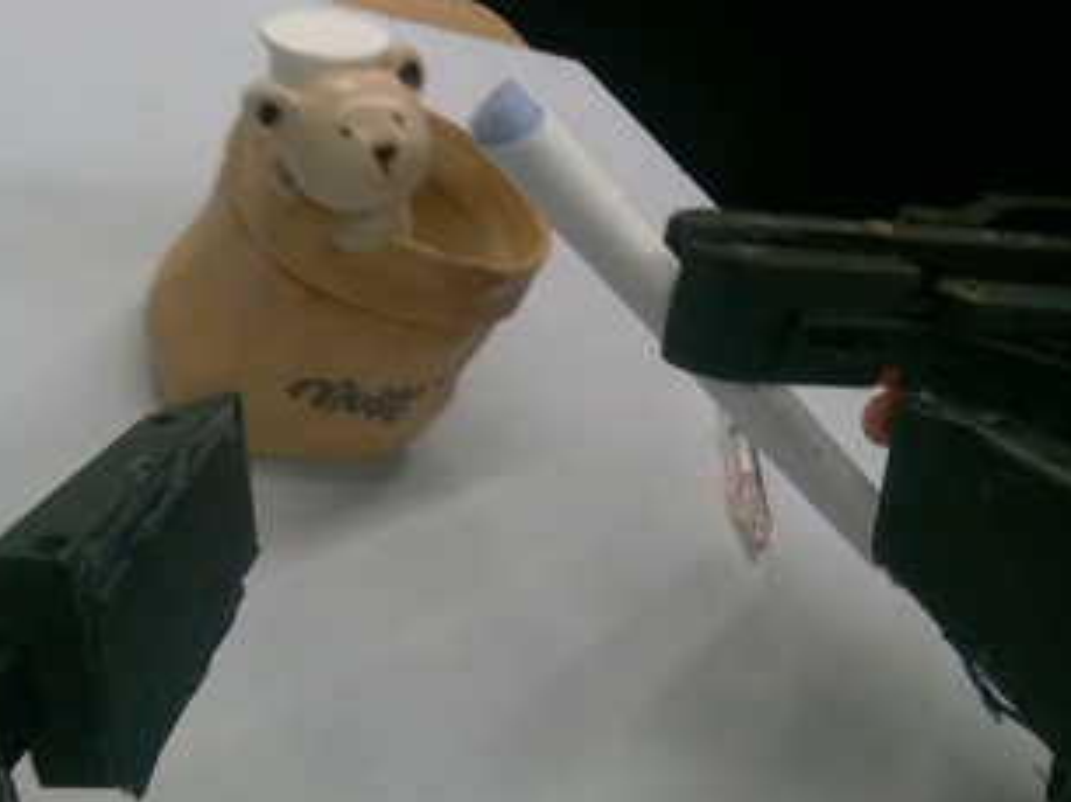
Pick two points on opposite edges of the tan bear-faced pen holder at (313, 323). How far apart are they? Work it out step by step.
Actual size ≈ 6.9 cm
Opposite edges: (206, 207), (469, 353)
Size in the image = √((469 - 206)² + (353 - 207)²) = 301 px
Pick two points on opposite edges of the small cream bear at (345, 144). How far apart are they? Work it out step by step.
Actual size ≈ 3.2 cm
Opposite edges: (328, 74), (372, 247)
Size in the image = √((372 - 328)² + (247 - 74)²) = 179 px
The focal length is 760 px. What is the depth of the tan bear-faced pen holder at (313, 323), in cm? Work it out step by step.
Distance from the camera = focal length · actual size / size in the image = 760 · 6.9 / 301 = 17.4 cm
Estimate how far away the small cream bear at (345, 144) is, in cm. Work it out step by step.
Distance from the camera = focal length · actual size / size in the image = 760 · 3.2 / 179 = 13.6 cm
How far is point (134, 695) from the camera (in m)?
0.07
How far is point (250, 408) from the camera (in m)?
0.18
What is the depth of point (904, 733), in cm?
26.4
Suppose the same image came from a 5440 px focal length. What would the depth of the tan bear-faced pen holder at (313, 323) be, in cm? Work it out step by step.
Distance from the camera = focal length · actual size / size in the image = 5440 · 6.9 / 301 = 124.7 cm
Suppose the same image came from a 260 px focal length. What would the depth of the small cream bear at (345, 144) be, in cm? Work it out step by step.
Distance from the camera = focal length · actual size / size in the image = 260 · 3.2 / 179 = 4.6 cm
